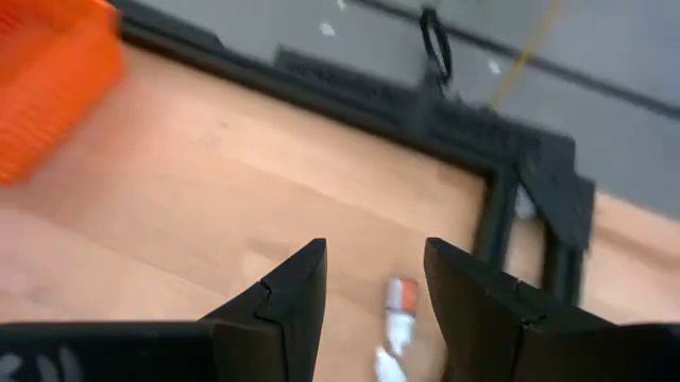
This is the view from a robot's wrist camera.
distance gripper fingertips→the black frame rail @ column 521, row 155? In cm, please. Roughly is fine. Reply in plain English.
Distance from the claw tips to the black frame rail @ column 521, row 155 is estimated at 21 cm.
